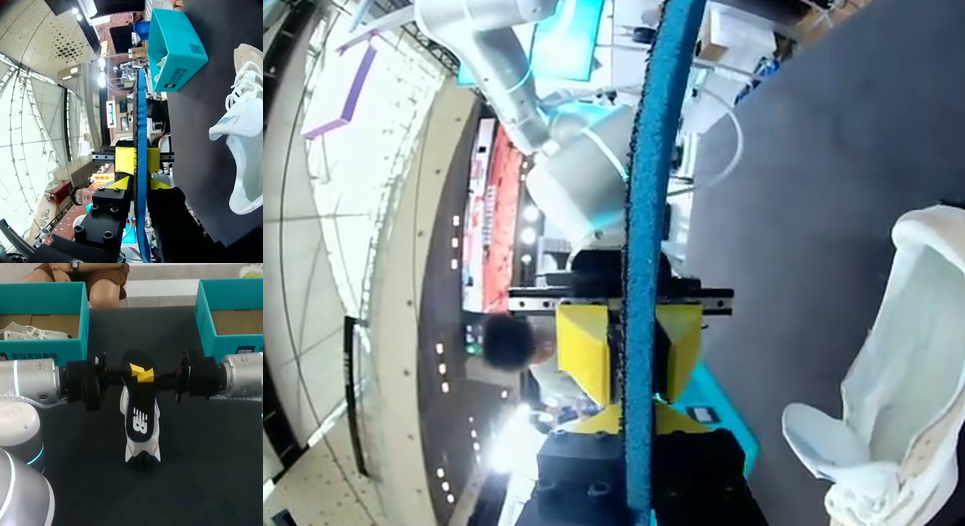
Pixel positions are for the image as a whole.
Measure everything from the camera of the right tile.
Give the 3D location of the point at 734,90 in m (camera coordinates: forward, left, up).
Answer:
(2.335, -1.061, 1.635)

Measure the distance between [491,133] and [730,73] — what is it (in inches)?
216.98

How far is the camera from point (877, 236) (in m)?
0.217

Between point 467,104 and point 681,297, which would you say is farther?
point 467,104

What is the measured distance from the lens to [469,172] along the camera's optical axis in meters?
5.964

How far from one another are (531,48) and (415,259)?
542.0 centimetres

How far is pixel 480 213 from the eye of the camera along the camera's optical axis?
609.3 cm

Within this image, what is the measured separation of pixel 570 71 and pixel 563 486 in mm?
1455

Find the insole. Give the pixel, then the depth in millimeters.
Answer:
(648,150), 55 millimeters

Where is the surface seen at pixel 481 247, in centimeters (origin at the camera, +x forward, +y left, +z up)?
(623.7, 292.1, 36.6)

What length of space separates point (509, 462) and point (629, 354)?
7630 mm

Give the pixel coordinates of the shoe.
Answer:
(916,378)

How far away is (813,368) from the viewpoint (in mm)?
295

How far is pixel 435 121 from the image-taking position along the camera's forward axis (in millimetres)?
4906

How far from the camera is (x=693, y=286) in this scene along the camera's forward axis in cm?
18.3

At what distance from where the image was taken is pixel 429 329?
5.401 meters

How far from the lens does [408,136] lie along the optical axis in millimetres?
4450

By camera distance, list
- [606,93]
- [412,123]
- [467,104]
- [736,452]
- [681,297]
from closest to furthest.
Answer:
[736,452] < [681,297] < [606,93] < [412,123] < [467,104]

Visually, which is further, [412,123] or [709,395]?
[412,123]
